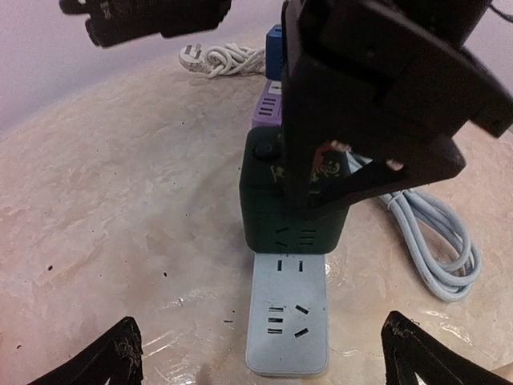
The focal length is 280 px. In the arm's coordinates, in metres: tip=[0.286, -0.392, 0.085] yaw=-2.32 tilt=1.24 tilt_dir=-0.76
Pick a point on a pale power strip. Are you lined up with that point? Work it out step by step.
Pale power strip: at (287, 329)
Going straight down, the gripper lands at: (258, 359)
Error right in the image ~ 0.015 m
Error up in the image ~ 0.016 m
Image right, in the arm's axes = (cos(yaw), sin(yaw)) = (cos(-2.32), sin(-2.32)) = (-0.681, -0.732)
Image up, in the arm's axes = (-sin(yaw), cos(yaw)) = (0.732, -0.681)
Move = error right * image right + error up * image up = 0.015 * (-0.681, -0.732) + 0.016 * (0.732, -0.681) = (0.001, -0.022) m
Target = tip + move = (0.286, -0.392) + (0.001, -0.022) = (0.287, -0.414) m
Length of the move = sqrt(0.001**2 + (-0.022)**2) = 0.022 m
Lined up (within 0.02 m)? 0.022 >= 0.02, so no
